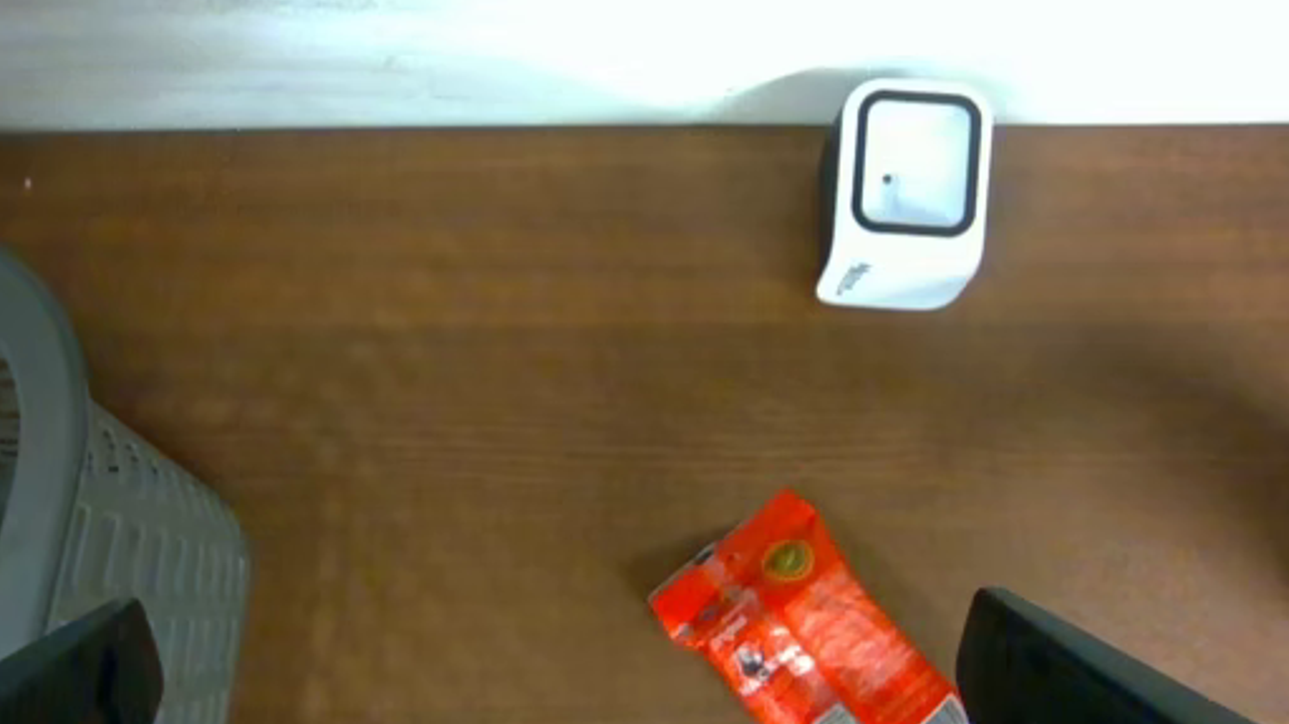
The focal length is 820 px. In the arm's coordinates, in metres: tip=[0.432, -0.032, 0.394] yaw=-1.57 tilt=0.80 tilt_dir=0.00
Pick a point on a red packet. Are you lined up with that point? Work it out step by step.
Red packet: at (768, 604)
Where the gripper would land if lowered straight down: (563, 646)
Gap right in the picture ≈ 0.113 m
Gap up in the picture ≈ 0.022 m
Picture right, in the arm's axes = (cos(yaw), sin(yaw)) = (cos(-1.57), sin(-1.57)) = (0.001, -1.000)
Picture up, in the arm's axes = (-sin(yaw), cos(yaw)) = (1.000, 0.001)
Move = gap right × picture right + gap up × picture up = 0.113 × (0.001, -1.000) + 0.022 × (1.000, 0.001) = (0.022, -0.113) m
Goal = tip + move = (0.432, -0.032) + (0.022, -0.113) = (0.454, -0.145) m
Length of the move = √(0.022² + (-0.113)²) = 0.115 m
Lined up (within 0.02 m)? 0.115 ≥ 0.02, so no
